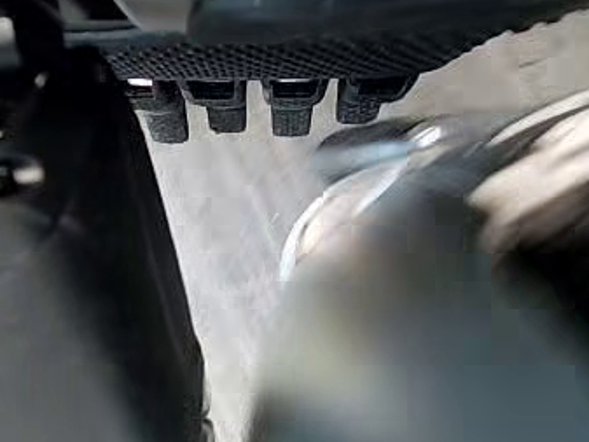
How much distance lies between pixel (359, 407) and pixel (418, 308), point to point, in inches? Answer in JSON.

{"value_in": 1.1}

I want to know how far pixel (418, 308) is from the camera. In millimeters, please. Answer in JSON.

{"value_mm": 99}

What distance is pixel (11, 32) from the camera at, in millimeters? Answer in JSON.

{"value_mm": 49}

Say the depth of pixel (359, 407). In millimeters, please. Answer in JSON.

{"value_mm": 75}

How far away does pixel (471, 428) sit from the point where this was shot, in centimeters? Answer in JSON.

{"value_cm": 6.4}

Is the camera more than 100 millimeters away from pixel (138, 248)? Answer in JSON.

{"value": false}

